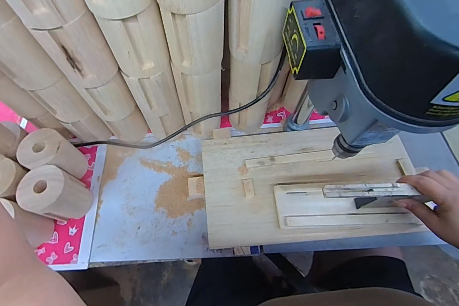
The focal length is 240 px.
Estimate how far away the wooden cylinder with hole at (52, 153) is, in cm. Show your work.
Edge pixels: (16, 151), (88, 165)
Actual size ≈ 14.5 cm
Apparent size = √((88 - 16)² + (165 - 151)²) = 73 px
Depth = focal length · actual size / apparent size = 240 · 14.5 / 73 = 47.7 cm
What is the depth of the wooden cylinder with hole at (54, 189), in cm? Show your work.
Edge pixels: (15, 193), (92, 193)
Actual size ≈ 14.1 cm
Apparent size = 92 - 15 = 77 px
Depth = focal length · actual size / apparent size = 240 · 14.1 / 77 = 43.9 cm
